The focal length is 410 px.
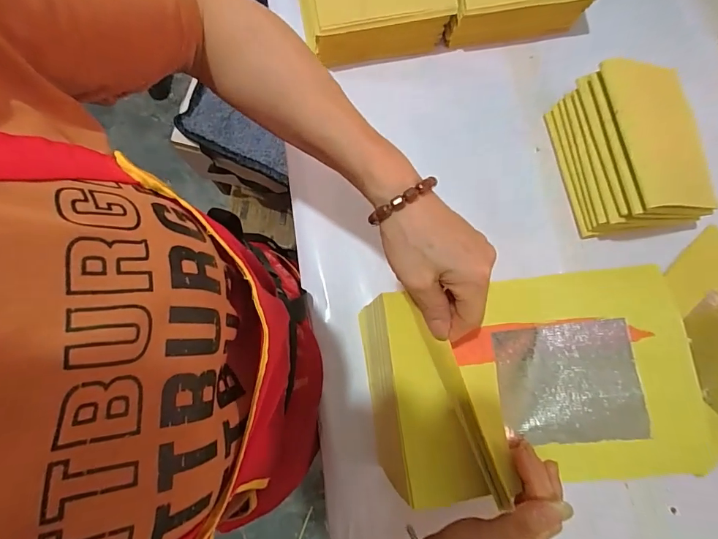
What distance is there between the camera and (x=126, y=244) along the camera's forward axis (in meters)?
0.162

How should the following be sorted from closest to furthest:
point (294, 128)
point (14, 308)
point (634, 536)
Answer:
1. point (14, 308)
2. point (294, 128)
3. point (634, 536)

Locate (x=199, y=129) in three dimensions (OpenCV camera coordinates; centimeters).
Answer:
(-27.7, -24.3, 69.5)

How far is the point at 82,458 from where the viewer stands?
14.2cm

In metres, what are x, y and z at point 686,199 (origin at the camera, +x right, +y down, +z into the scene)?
(0.312, -0.068, 0.415)

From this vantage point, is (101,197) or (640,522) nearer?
(101,197)

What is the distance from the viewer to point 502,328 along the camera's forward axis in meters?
0.346

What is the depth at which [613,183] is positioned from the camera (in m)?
0.448

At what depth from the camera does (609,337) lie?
1.120ft

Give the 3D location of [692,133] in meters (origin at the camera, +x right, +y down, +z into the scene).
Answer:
(0.334, -0.137, 0.437)

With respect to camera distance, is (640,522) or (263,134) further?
(263,134)

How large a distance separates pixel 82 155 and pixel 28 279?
0.073 m

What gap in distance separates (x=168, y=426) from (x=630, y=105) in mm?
493

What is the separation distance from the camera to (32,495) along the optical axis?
12.9 centimetres

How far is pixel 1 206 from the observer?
13.6cm

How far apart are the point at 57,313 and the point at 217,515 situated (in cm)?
11.8

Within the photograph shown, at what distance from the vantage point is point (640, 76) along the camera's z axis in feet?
1.428

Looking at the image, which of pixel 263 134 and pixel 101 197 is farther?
pixel 263 134

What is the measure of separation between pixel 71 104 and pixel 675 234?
599 mm

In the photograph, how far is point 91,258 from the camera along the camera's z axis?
0.152 meters

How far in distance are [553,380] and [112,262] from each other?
0.326 metres

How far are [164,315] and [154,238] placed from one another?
3.4 cm

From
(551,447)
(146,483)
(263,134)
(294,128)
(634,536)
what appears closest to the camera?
(146,483)
